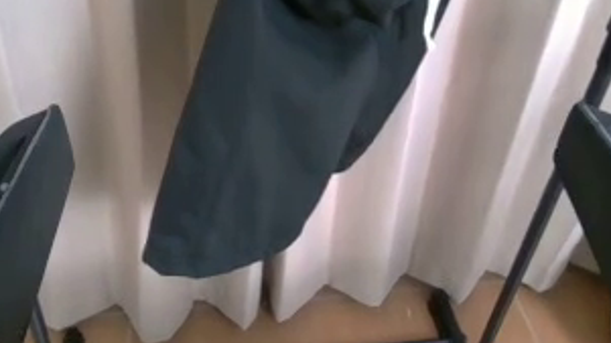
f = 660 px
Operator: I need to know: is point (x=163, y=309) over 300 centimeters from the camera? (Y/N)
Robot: N
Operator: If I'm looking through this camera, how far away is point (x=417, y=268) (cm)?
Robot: ~145.0 centimeters
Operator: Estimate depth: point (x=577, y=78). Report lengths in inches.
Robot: ~44.9 inches
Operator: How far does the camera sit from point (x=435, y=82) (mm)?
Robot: ~1054 millimeters
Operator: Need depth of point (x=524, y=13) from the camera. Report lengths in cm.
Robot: ~97.9 centimeters
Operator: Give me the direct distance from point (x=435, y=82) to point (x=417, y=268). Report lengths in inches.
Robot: ~20.9 inches
